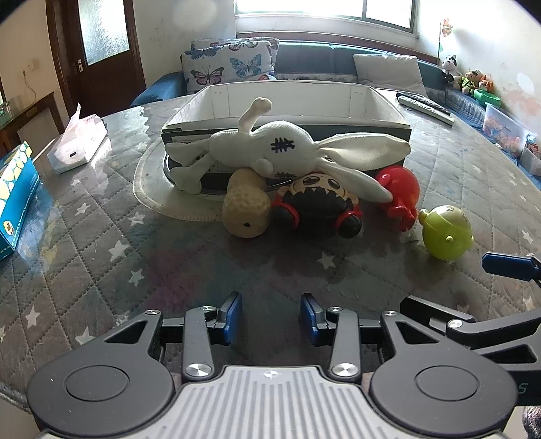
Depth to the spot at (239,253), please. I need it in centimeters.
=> The spot at (239,253) sits about 20.9 cm away.
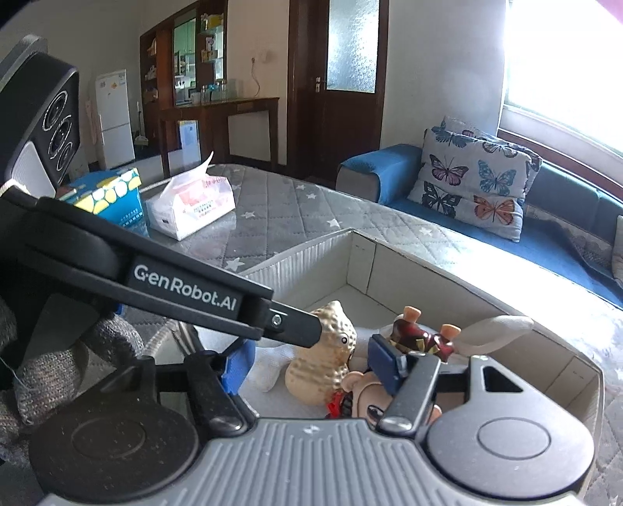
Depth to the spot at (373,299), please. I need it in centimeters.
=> The spot at (373,299) sits about 29.8 cm away.
